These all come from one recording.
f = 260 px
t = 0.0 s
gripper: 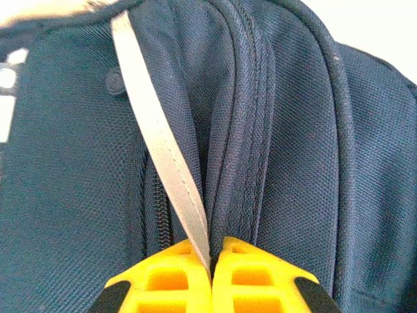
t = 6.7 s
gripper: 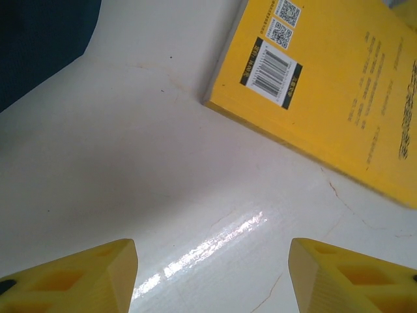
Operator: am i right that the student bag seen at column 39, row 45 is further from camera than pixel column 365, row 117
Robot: nope
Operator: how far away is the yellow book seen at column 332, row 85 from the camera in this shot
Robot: 19.0 cm
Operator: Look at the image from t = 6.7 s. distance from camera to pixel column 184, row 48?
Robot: 16.2 cm
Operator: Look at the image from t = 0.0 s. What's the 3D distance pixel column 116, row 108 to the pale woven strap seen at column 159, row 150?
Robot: 4.3 cm
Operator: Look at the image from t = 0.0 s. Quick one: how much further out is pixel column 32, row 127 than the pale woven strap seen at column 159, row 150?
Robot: 3.8 cm
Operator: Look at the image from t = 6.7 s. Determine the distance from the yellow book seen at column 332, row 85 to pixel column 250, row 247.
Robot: 13.2 cm
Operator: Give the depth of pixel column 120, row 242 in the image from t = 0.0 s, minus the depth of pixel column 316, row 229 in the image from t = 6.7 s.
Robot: -8.9 cm
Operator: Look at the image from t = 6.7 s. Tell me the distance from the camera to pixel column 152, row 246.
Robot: 15.0 cm
